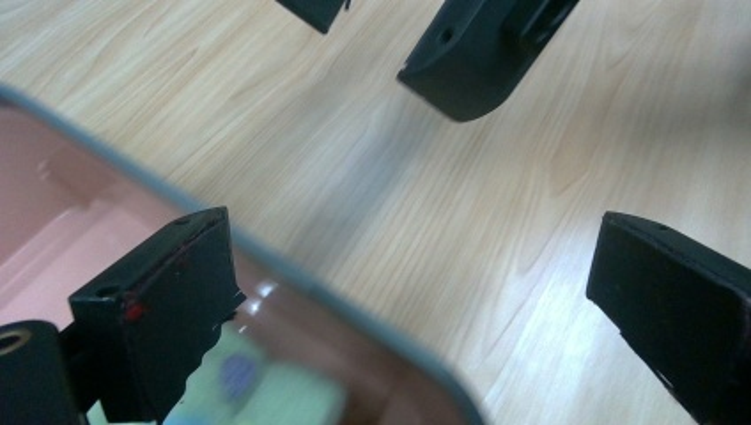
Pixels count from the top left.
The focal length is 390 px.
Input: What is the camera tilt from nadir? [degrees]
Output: 27
